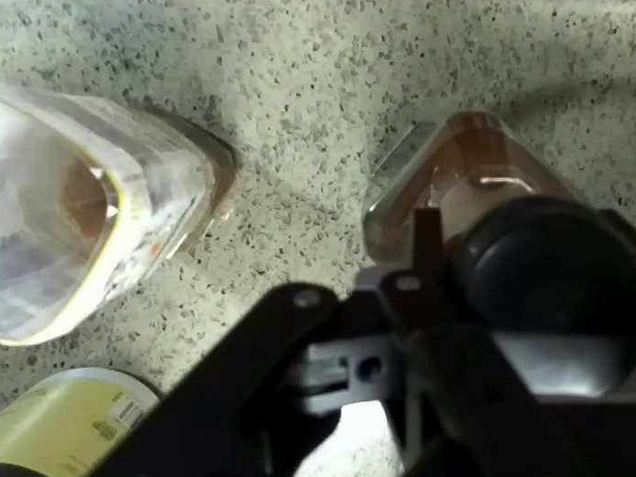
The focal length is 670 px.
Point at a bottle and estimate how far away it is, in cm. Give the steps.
Location: (50, 188)
Edges: (18, 344), (26, 88)
Apparent size = sqrt((26 - 18)**2 + (344 - 88)**2) = 256 px
True size ~ 6.6 cm
Distance = focal length * true size / apparent size = 670 * 6.6 / 256 = 17.3 cm
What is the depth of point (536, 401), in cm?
8.8
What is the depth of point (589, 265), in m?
0.129
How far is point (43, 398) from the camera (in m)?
0.295
